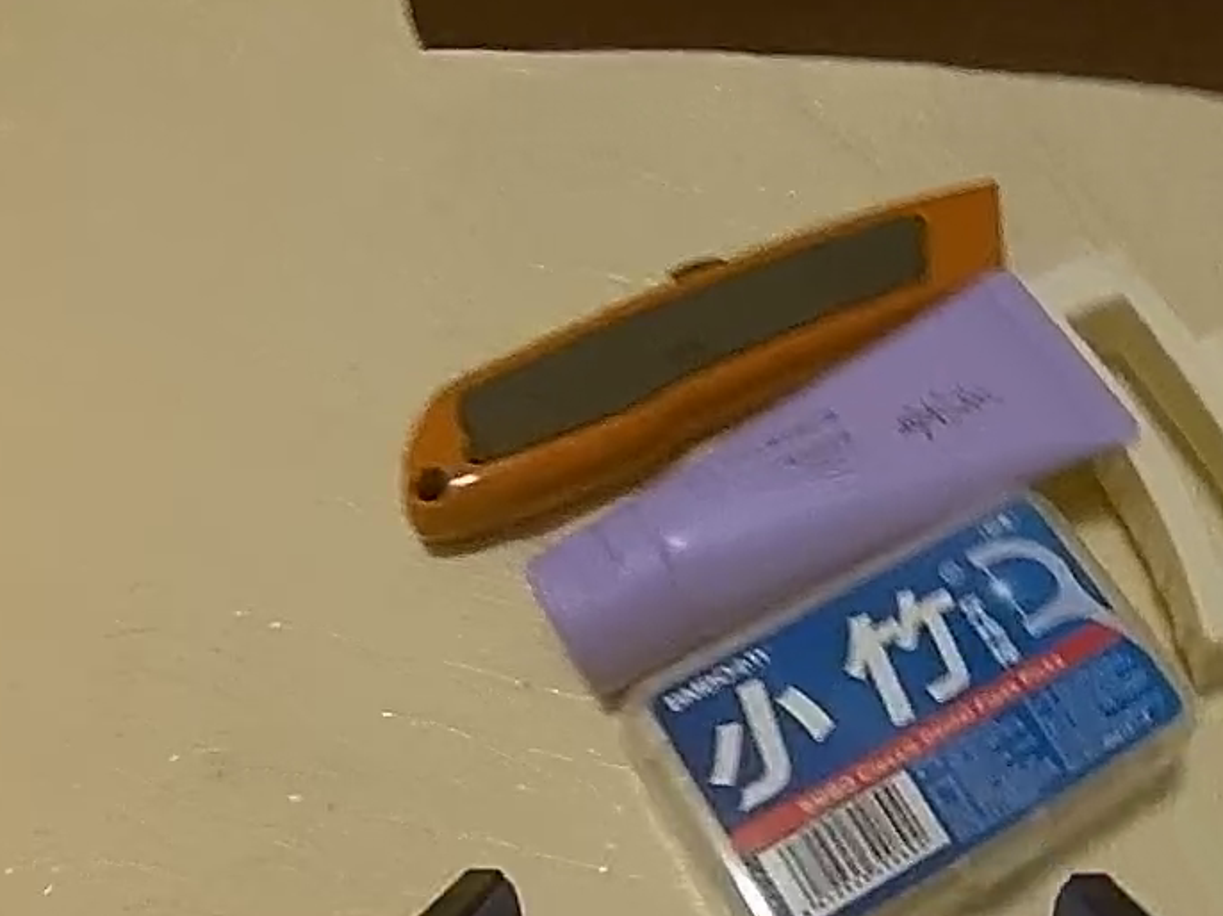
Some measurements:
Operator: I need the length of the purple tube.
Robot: 11.1 cm
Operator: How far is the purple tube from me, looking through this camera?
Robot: 23.9 cm
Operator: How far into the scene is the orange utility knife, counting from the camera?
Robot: 25.1 cm
